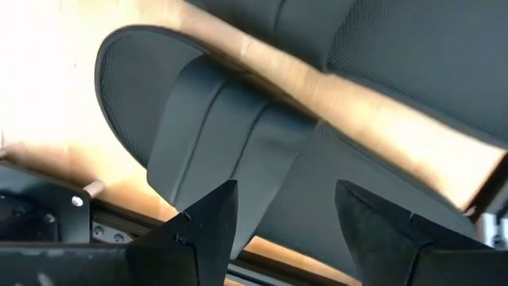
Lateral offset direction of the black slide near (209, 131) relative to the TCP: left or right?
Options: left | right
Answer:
left
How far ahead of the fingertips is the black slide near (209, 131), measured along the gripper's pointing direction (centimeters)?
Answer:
2.3 centimeters
